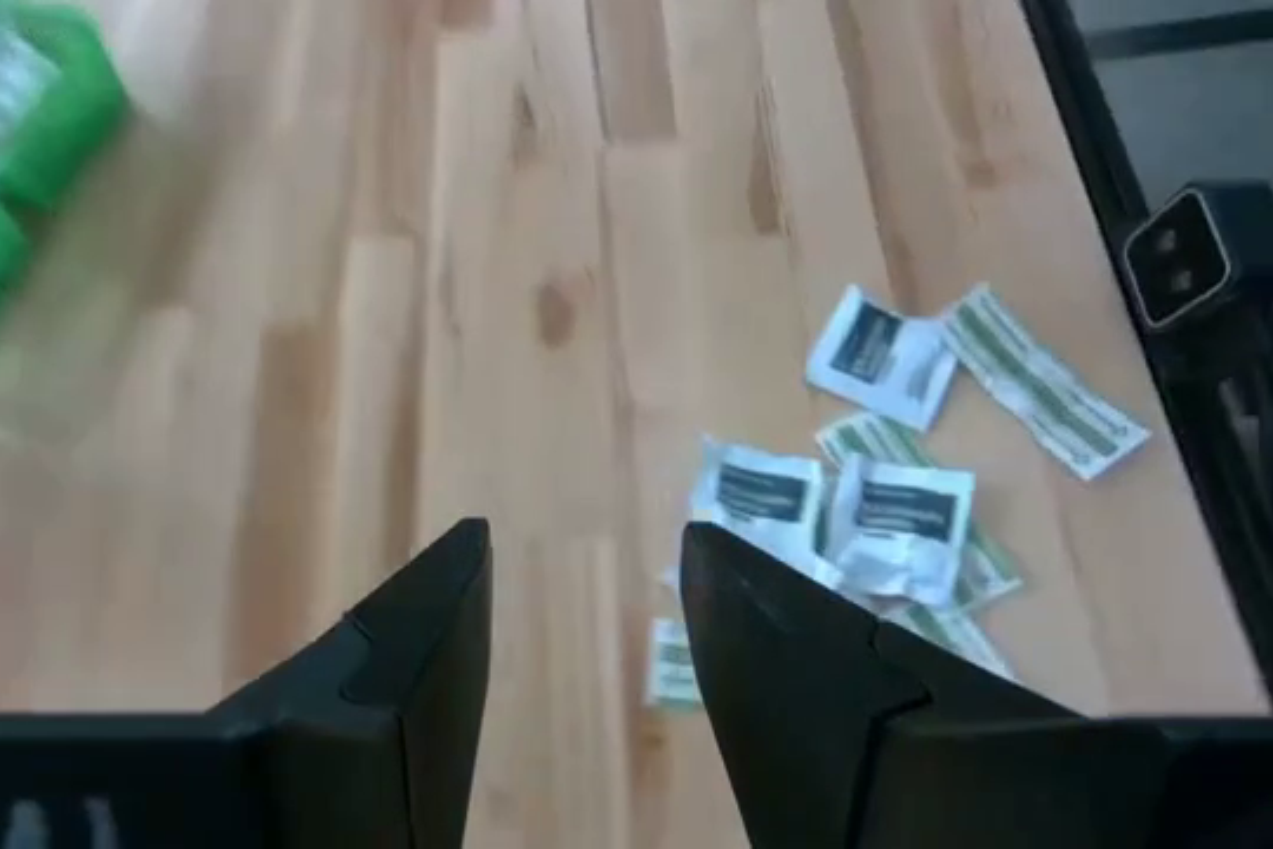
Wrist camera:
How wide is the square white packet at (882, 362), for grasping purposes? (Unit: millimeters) 57
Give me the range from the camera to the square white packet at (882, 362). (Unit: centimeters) 33
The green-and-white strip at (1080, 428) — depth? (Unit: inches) 12
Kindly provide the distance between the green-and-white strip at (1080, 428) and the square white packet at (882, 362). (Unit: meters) 0.08
